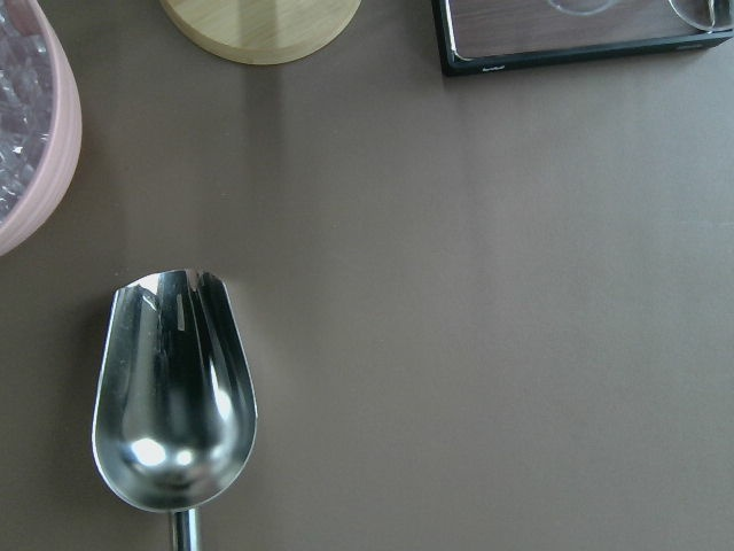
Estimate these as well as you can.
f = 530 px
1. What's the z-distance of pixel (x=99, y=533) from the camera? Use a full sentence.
Relative to the camera, pixel (x=99, y=533) sits at a depth of 34.6 centimeters.
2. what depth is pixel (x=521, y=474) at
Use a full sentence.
Pixel (x=521, y=474) is at a depth of 36.8 centimeters.
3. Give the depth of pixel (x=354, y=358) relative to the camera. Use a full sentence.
The camera sees pixel (x=354, y=358) at a depth of 36.4 centimeters.
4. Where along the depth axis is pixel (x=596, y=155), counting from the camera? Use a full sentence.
The distance from the camera to pixel (x=596, y=155) is 38.3 centimeters.
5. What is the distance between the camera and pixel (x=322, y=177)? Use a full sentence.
The image puts pixel (x=322, y=177) at a depth of 36.9 centimeters.
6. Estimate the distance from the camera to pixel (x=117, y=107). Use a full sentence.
Pixel (x=117, y=107) has a depth from the camera of 36.2 centimeters.
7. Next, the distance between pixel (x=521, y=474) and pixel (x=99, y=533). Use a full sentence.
The straight-line distance between pixel (x=521, y=474) and pixel (x=99, y=533) is 28.5 centimeters.
